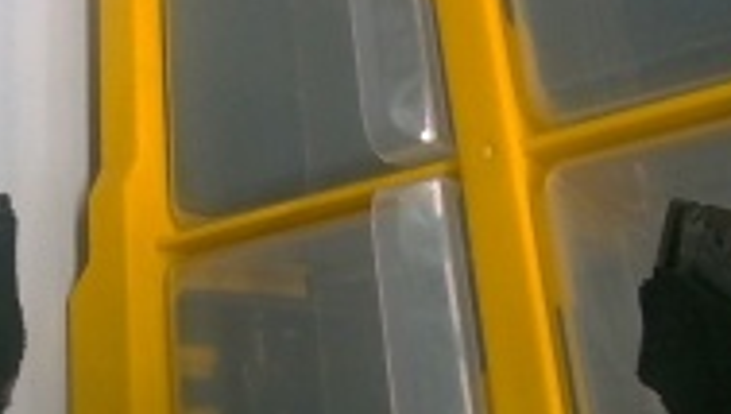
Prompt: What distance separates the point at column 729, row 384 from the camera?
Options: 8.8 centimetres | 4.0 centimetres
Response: 8.8 centimetres

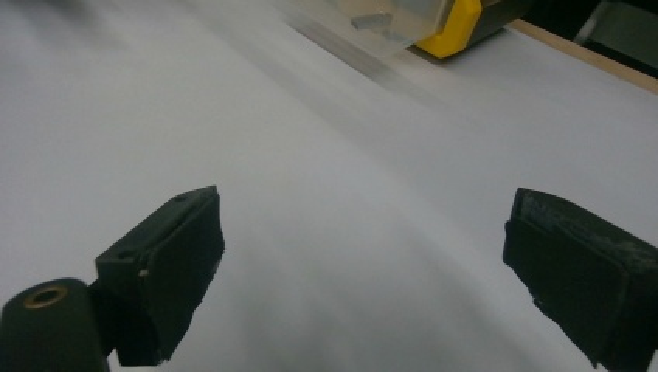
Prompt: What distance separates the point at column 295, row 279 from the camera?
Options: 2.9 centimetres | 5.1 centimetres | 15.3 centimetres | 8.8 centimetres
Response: 15.3 centimetres

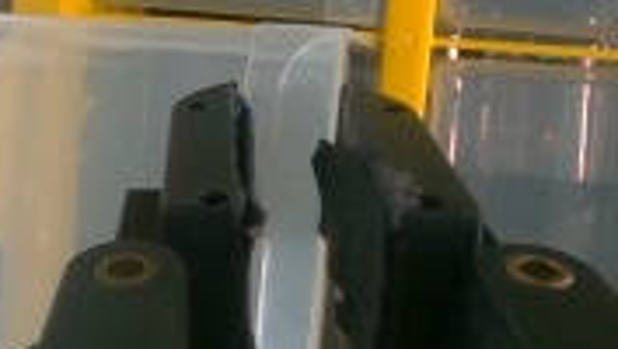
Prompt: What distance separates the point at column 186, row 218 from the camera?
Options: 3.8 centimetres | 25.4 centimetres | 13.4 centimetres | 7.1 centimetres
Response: 7.1 centimetres

